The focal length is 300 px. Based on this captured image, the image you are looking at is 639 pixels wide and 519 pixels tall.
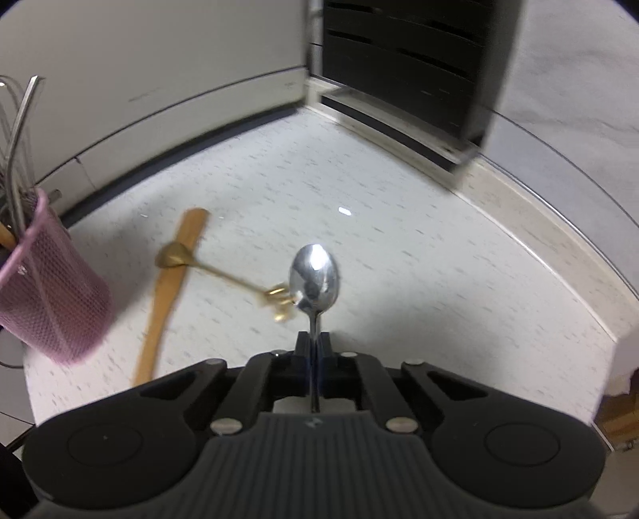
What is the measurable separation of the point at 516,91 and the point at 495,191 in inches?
3.58

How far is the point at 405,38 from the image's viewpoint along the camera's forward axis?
0.160 m

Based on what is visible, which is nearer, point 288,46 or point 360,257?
point 360,257

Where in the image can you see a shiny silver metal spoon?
[314, 280]

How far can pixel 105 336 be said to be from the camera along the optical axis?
169 mm

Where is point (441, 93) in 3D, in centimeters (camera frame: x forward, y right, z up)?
(16.9, 8.8, 12.3)

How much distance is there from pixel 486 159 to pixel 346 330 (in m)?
0.191

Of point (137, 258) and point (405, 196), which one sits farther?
point (405, 196)

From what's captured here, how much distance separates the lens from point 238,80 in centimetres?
26.6

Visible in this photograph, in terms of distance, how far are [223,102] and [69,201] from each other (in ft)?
0.635

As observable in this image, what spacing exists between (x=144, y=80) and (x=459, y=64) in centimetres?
26.1

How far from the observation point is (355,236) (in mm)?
221

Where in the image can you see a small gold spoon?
(176, 256)

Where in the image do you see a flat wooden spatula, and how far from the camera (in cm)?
(168,296), 18.8 cm

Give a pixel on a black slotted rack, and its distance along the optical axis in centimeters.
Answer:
(407, 60), 17.1 centimeters

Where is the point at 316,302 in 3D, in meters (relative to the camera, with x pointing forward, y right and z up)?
(0.171, 0.000, -0.019)

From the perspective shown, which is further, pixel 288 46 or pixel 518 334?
pixel 288 46

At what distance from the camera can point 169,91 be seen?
226 mm

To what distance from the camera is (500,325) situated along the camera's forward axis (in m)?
0.176

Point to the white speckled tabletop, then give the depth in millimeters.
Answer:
(399, 260), 209 millimeters

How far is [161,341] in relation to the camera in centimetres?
17.0

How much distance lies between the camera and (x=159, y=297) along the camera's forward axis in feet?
0.611
